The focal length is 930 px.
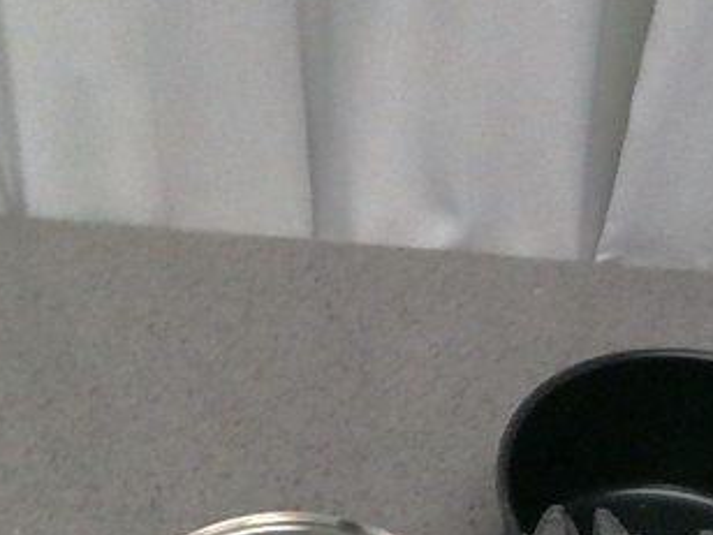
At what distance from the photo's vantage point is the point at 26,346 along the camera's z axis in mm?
560

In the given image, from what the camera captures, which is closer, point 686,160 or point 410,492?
point 410,492

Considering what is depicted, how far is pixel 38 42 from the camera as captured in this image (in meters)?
0.62

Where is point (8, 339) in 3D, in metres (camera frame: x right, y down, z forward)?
(-0.201, 0.044, 0.568)

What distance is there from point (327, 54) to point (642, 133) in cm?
20.1

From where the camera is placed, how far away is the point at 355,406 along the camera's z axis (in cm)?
50.8

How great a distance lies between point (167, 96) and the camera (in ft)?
2.04

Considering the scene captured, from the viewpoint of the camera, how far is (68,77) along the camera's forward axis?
0.63 m

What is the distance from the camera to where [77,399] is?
1.698 ft

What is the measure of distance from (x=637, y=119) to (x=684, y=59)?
0.145 ft

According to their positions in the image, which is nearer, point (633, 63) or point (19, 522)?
point (19, 522)

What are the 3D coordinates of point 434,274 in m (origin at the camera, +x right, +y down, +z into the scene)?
(0.053, 0.005, 0.621)

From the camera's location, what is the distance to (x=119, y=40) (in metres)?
0.61

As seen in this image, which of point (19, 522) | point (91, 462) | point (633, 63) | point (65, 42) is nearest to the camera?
point (19, 522)

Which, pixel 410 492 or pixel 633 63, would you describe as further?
pixel 633 63

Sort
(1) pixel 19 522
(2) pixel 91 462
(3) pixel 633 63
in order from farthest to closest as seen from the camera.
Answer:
(3) pixel 633 63 > (2) pixel 91 462 > (1) pixel 19 522

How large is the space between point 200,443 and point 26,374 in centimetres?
12.0

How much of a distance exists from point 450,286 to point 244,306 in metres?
0.13

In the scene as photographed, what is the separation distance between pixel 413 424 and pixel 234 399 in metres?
0.10

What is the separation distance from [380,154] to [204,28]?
0.13 meters

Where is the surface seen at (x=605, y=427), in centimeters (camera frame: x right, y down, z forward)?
(11.4, 7.3, 40.9)

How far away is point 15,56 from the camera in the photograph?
24.76 inches

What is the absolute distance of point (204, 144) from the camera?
63.3 centimetres
